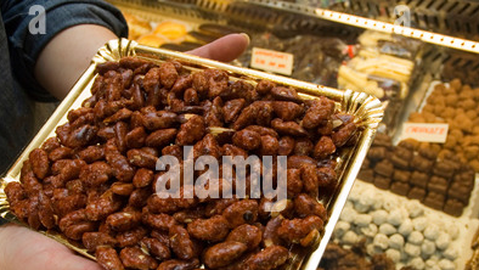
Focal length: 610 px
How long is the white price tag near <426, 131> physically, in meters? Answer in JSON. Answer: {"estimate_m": 0.066}
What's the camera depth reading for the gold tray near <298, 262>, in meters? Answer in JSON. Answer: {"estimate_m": 0.553}
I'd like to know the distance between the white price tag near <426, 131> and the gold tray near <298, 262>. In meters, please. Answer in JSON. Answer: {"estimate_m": 0.486}
